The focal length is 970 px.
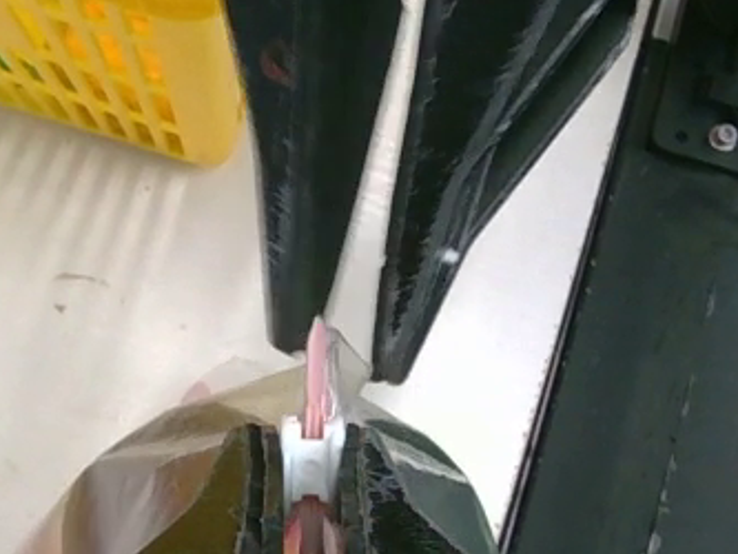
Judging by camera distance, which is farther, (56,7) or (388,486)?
(56,7)

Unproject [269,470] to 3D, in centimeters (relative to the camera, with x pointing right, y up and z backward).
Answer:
(-1.3, -2.5, -11.8)

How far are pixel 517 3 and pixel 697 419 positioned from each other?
381 millimetres

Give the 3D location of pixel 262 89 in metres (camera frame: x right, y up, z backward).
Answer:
(-0.017, 0.028, -0.144)

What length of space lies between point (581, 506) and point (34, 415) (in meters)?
0.27

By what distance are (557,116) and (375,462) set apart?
0.08 meters

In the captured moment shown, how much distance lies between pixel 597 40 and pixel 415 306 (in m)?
0.06

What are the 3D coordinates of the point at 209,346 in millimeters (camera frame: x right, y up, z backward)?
(-79, -34, -448)

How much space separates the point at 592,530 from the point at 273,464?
0.36m

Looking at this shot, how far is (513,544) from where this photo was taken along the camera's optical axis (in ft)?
1.47

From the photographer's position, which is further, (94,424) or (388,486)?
(94,424)

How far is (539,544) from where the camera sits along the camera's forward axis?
1.469 ft

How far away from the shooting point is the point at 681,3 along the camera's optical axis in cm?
52.0

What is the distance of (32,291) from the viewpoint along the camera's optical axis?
17.70 inches

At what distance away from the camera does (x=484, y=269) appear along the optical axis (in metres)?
0.48

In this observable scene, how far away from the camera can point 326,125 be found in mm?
151

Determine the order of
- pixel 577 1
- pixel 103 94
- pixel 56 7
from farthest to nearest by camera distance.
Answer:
pixel 103 94, pixel 56 7, pixel 577 1

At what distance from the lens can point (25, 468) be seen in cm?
43.6

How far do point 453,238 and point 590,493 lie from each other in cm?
32.4

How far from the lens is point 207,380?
0.44m

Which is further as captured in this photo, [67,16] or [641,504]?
[641,504]

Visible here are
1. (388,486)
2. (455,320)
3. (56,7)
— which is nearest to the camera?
(388,486)

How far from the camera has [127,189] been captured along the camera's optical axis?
0.46 metres
